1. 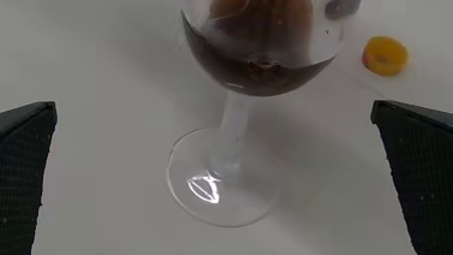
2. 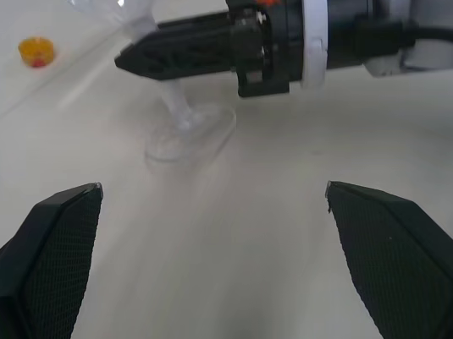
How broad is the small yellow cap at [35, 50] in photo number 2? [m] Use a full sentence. A gripper closing on the small yellow cap at [35, 50] in photo number 2 needs an opening of about 0.029 metres.
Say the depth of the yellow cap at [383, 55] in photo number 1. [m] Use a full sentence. The picture puts the yellow cap at [383, 55] in photo number 1 at a depth of 0.348 metres.
